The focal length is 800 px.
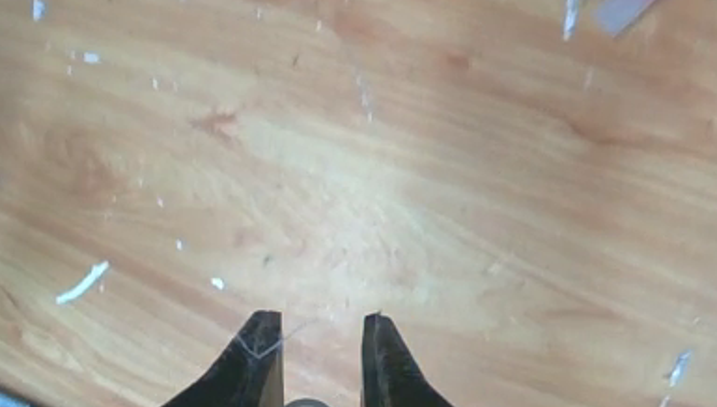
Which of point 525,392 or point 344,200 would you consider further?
point 344,200

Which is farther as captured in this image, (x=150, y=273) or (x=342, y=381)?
(x=150, y=273)

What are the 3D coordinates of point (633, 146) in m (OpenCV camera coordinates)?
(0.103, -0.021, 0.301)

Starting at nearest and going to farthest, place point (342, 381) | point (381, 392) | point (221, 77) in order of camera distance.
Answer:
1. point (381, 392)
2. point (342, 381)
3. point (221, 77)

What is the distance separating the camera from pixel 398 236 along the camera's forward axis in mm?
329

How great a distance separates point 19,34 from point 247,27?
0.125 metres

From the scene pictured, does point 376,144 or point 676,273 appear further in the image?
point 376,144

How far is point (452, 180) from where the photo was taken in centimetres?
32.3

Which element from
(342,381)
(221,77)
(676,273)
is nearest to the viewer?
(676,273)

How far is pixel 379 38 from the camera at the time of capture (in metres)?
0.336

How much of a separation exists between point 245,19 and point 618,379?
8.50 inches

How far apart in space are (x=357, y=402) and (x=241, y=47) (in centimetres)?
16.1

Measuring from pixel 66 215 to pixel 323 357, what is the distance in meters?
0.145

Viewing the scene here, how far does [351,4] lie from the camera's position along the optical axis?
0.341 meters

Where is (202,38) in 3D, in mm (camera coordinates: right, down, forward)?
(-70, -74, 363)

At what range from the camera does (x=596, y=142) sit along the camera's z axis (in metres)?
0.306

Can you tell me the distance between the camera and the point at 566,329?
30.5cm

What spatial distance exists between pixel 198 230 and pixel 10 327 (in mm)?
114

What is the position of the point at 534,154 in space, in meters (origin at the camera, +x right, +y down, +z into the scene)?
(0.069, -0.019, 0.313)

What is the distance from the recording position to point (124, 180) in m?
0.372

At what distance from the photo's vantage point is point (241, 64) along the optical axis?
0.356 meters

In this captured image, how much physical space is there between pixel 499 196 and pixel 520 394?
7.7cm

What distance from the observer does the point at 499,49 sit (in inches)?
12.57
